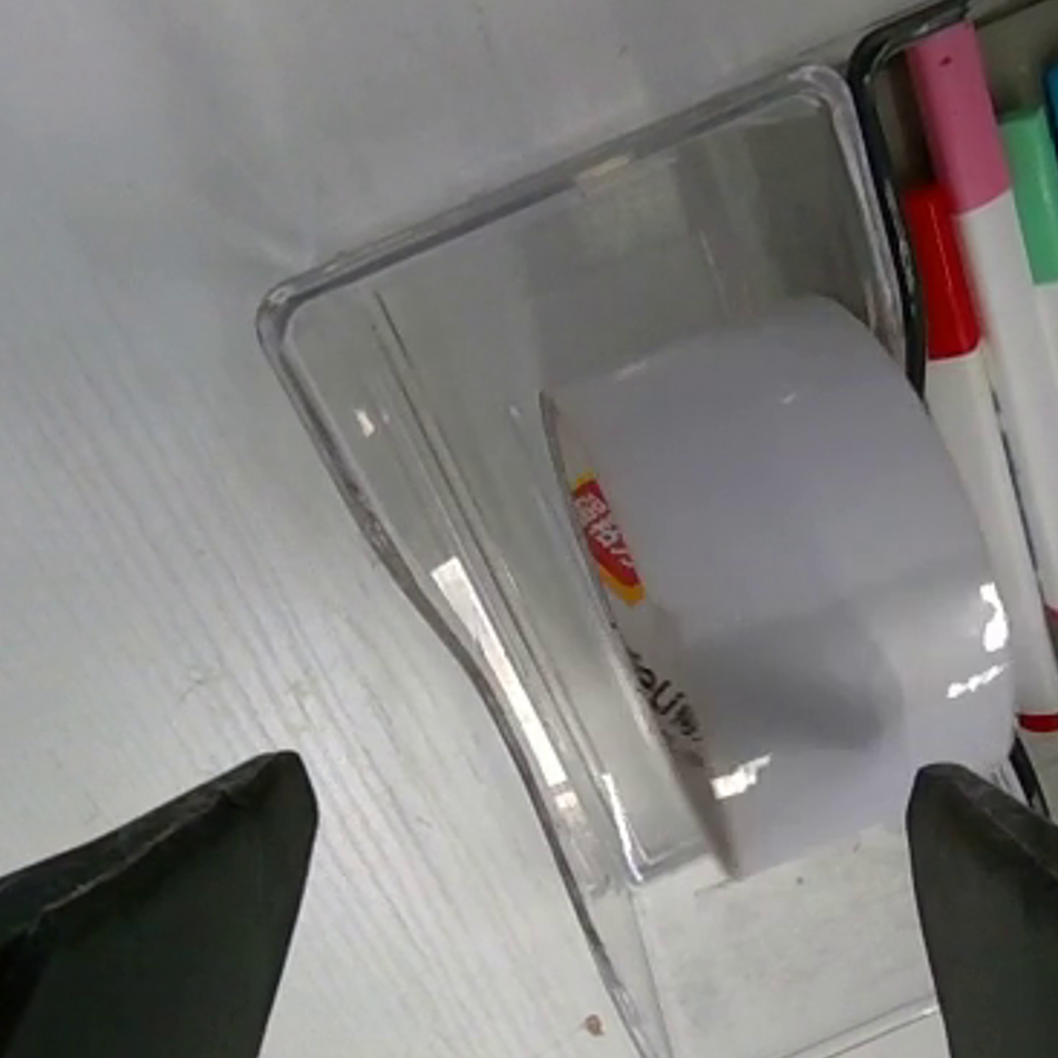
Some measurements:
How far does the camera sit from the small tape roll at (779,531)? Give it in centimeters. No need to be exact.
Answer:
~13 centimeters
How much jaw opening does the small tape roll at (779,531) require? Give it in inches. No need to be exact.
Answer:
~2 inches
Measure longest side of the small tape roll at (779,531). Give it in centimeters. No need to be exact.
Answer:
~7 centimeters
